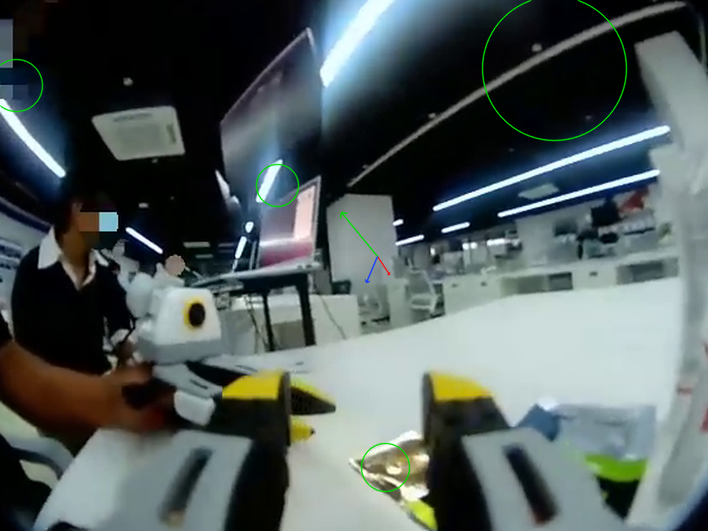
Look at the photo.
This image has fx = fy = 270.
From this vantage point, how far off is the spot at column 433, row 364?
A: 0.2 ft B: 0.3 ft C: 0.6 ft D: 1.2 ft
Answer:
D
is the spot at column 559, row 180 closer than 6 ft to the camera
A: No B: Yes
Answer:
A
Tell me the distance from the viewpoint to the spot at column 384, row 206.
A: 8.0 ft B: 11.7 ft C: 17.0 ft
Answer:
C
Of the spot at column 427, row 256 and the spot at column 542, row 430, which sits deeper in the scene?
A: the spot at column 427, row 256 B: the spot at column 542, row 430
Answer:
A
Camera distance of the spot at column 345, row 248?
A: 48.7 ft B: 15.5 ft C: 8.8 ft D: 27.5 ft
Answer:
B
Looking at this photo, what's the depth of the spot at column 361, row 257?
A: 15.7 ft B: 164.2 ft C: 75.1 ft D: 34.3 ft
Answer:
A
